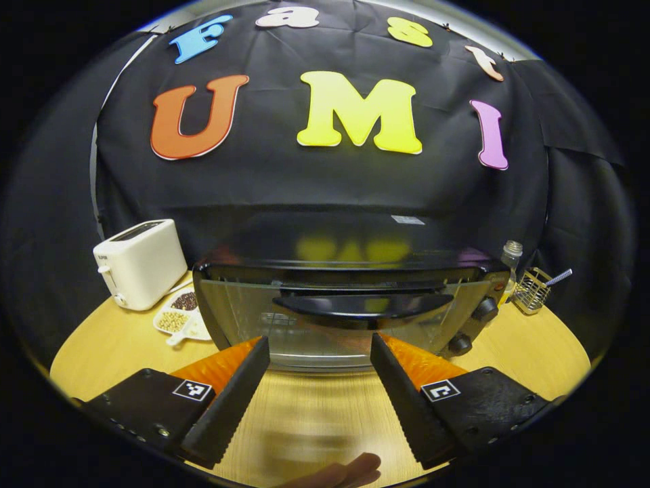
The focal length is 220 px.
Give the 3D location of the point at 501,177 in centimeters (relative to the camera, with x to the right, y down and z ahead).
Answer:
(61.9, -26.7, 53.6)

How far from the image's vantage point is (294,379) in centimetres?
24.9

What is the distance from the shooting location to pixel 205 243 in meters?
0.550

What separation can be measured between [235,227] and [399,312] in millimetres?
507

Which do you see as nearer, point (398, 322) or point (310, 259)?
point (398, 322)

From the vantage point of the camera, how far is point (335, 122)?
0.484 meters

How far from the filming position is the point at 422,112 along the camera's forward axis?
0.476m

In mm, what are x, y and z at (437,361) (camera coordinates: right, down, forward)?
(63, 75, 93)

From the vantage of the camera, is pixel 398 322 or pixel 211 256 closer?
pixel 398 322

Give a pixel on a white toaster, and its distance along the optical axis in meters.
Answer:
(140,262), 0.315 meters

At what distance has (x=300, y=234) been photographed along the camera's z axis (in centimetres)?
25.8

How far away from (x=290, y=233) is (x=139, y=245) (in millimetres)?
335

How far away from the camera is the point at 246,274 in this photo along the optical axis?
17.2 centimetres

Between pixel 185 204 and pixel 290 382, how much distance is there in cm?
55.3

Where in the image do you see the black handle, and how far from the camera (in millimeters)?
[363, 305], 157 millimeters

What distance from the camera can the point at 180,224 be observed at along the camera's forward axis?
20.38 inches

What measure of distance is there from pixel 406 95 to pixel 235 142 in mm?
510

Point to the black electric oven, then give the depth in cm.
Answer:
(231, 268), 17.2 cm

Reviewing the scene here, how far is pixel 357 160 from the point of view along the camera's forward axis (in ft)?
1.712

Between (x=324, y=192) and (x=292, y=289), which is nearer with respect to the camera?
(x=292, y=289)
